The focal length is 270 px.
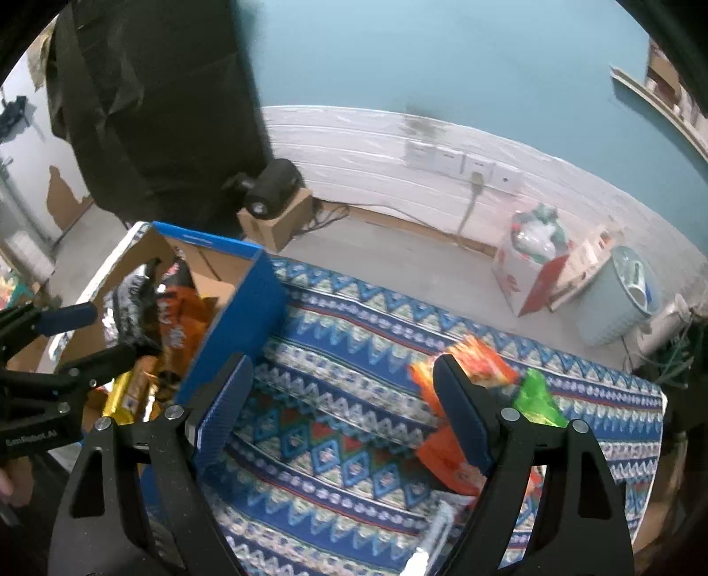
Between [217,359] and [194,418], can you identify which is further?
[217,359]

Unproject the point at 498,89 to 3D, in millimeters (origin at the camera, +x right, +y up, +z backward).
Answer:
(365, 462, -440)

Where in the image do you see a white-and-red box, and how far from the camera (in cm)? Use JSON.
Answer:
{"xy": [527, 270], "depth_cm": 54.9}

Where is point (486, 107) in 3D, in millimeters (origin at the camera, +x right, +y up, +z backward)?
(352, 435, -494)

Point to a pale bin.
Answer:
(620, 297)

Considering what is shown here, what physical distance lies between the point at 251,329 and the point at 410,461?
0.732 feet

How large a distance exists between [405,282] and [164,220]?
2.402ft

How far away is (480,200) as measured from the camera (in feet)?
2.328

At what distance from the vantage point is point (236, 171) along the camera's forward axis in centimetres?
80.2

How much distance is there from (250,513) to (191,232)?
33.2cm

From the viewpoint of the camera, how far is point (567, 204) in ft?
1.808

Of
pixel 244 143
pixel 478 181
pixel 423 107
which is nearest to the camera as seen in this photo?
pixel 423 107

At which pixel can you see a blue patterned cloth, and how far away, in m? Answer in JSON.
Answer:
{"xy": [354, 337], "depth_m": 0.309}

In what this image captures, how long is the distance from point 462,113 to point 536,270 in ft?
1.398

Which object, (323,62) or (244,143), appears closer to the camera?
(323,62)

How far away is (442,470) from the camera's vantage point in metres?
0.205

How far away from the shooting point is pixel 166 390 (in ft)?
0.696

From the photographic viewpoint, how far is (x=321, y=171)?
35.39 inches

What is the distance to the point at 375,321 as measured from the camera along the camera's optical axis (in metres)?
0.319

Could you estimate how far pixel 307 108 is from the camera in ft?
2.331
